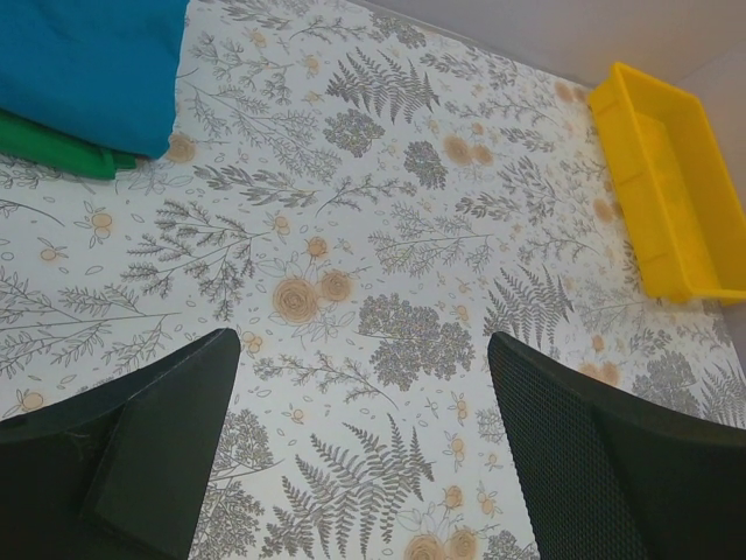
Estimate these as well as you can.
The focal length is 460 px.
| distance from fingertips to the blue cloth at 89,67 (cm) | 30.5 |
